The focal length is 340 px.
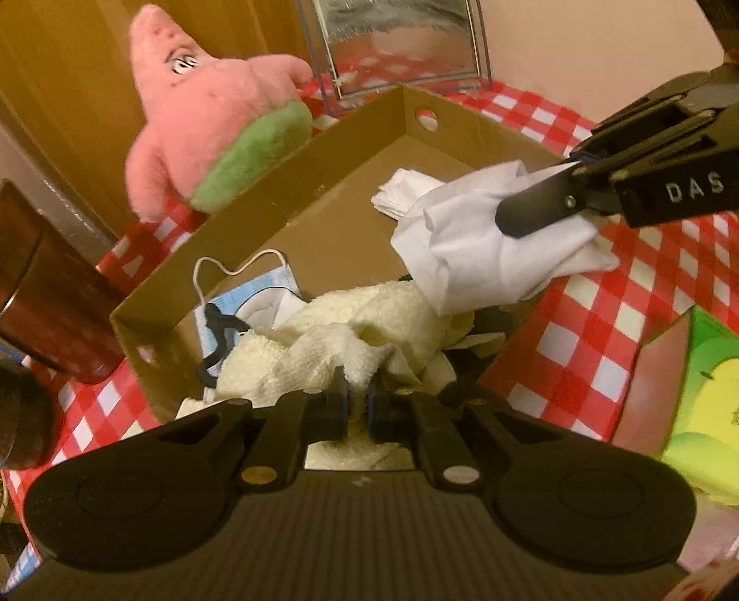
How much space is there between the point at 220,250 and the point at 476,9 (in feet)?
1.335

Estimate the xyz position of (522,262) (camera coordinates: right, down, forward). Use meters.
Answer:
(0.075, -0.014, 0.147)

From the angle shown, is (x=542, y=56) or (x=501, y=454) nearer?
(x=501, y=454)

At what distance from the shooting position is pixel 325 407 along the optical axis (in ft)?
0.345

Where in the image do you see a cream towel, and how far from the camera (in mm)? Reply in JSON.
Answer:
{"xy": [351, 333], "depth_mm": 147}

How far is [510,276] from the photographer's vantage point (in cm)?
15.1

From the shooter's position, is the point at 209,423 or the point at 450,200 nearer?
the point at 209,423

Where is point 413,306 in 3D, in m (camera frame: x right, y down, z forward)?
(0.026, 0.007, 0.171)

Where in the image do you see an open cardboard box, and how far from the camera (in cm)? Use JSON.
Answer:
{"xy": [296, 185], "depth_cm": 28.7}

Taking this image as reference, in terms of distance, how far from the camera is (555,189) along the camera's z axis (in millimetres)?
121

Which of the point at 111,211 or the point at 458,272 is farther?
the point at 111,211

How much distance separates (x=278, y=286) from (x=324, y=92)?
9.64 inches

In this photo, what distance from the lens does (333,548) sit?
0.138 feet

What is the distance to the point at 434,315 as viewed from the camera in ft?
0.567

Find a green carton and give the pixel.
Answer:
[693, 389]

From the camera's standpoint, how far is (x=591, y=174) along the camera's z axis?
103mm

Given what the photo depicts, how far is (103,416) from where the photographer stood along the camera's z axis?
24.3cm

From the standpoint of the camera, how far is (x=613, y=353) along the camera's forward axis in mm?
209

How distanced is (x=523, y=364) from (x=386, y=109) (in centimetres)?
26.1

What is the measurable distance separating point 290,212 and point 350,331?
0.185 meters
